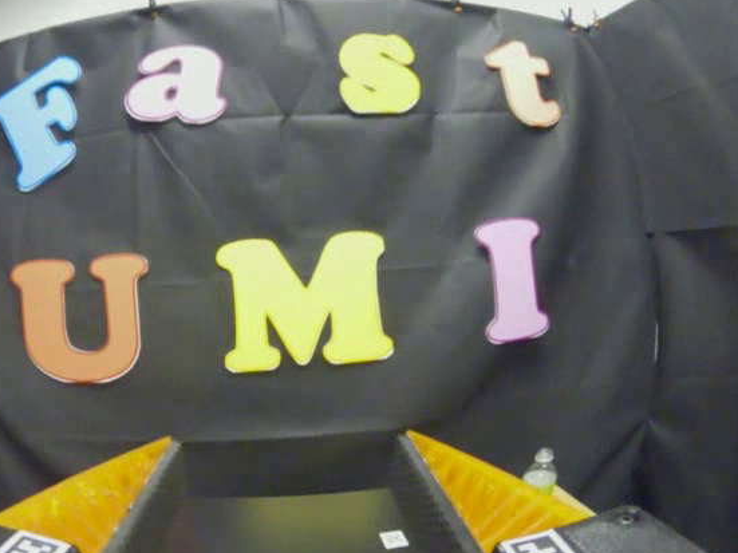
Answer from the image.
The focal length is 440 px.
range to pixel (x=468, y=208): 0.97 meters
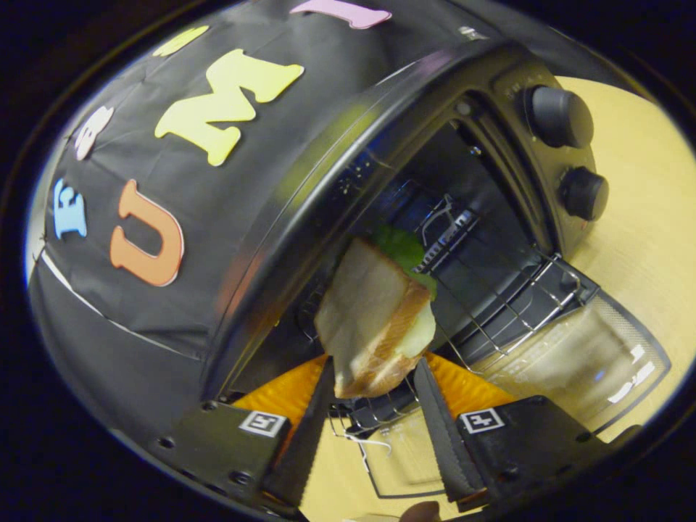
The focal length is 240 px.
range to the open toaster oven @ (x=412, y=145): 0.06 meters
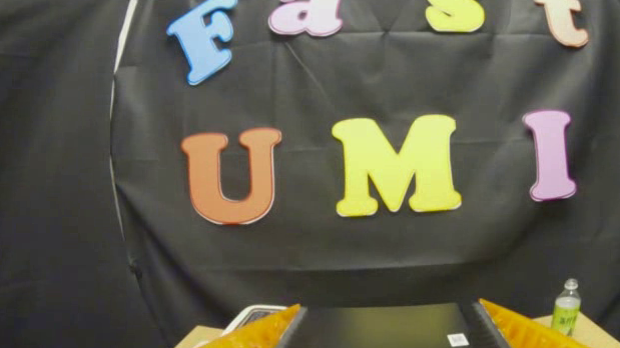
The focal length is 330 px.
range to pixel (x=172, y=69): 1.02 meters
